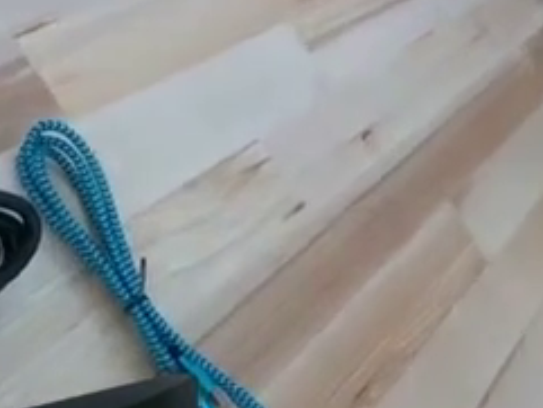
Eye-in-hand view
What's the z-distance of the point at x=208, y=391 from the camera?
0.275 m.
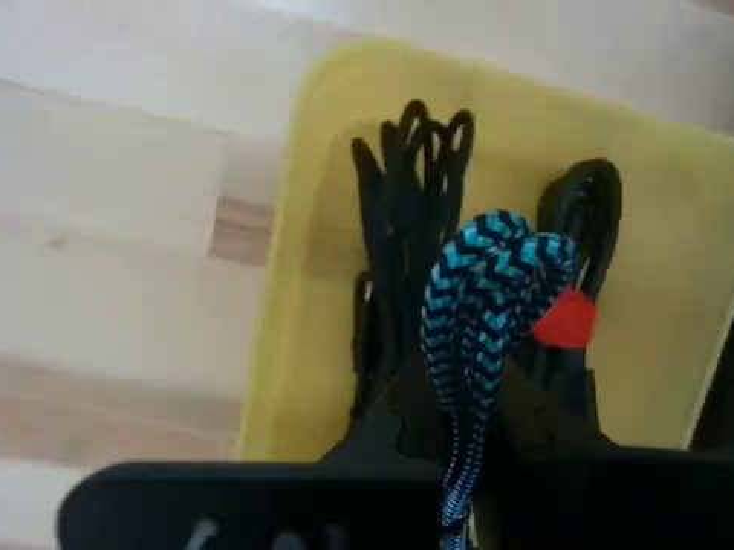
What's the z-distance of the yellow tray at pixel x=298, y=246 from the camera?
0.187 m.
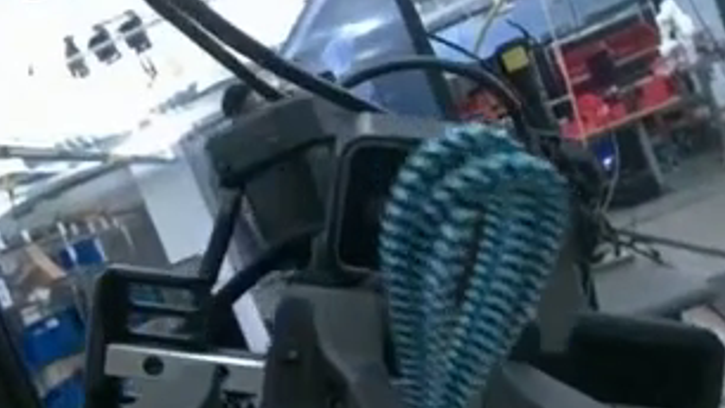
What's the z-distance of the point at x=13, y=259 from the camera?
4.505 m.
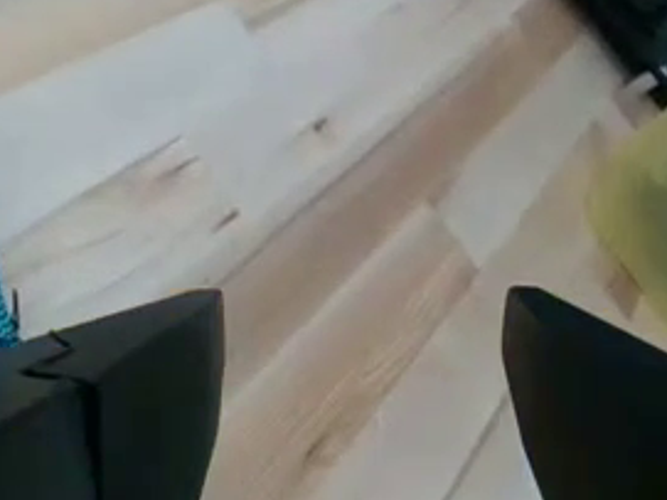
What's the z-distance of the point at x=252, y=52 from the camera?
0.355 m.
